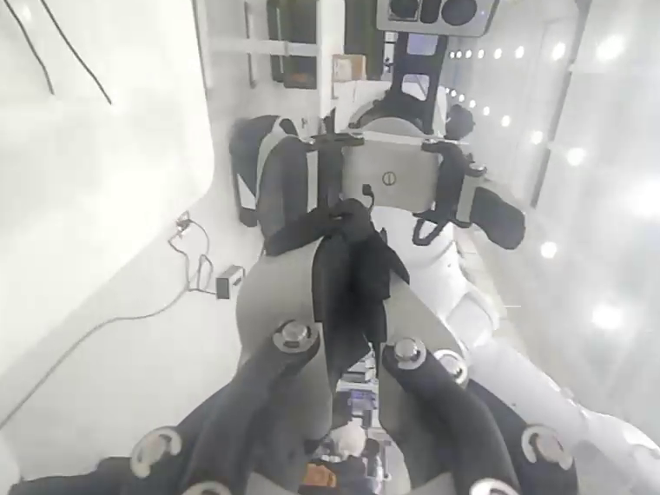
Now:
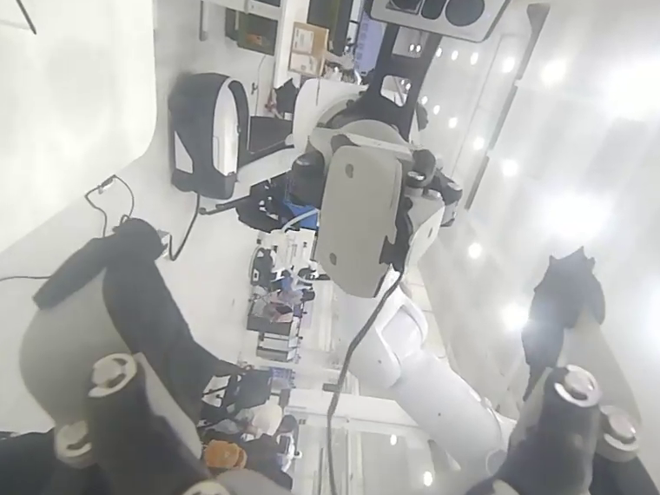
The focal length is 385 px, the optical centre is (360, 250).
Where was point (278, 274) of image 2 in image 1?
hidden
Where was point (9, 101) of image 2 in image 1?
[99, 161]
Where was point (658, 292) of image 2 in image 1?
out of view
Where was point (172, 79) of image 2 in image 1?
[230, 127]
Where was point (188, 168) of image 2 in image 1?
[252, 205]
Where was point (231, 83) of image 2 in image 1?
[282, 121]
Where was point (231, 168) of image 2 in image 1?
hidden
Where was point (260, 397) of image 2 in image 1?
[343, 418]
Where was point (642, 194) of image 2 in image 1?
out of view
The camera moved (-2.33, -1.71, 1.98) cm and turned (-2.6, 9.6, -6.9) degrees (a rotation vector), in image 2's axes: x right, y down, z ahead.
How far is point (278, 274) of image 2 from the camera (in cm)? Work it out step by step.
In image 1: hidden, so can't triangulate
Estimated depth ≈ 580.5 cm
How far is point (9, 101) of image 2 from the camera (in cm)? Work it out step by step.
In image 1: (99, 161)
Lens distortion: small
With the camera's turn undone = (99, 161) rotated by (2.6, -9.6, 6.9) degrees = (3, 88)
Disparity in y = 88 - 101 = -13 px
Pixels from centre = 88 - 250 = -162 px
Depth = (focal length · move down - pixels from centre · move ahead) / disparity = (385 · (-1.71) - (-162) · 1.98) / (-13) = (-658.35 - (-320.76)) / (-13) = -337.59 / (-13) = 26.0 cm
